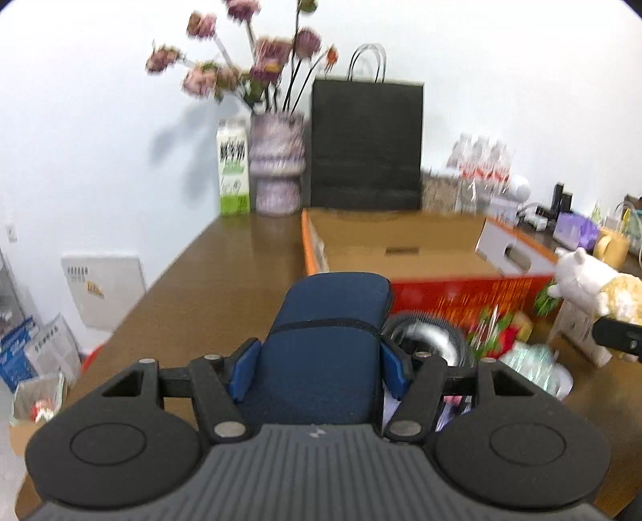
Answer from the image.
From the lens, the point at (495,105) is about 663 millimetres away.
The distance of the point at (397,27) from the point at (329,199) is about 527 millimetres.
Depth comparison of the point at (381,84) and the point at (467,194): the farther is the point at (467,194).
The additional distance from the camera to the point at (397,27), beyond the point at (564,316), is 276 millimetres.
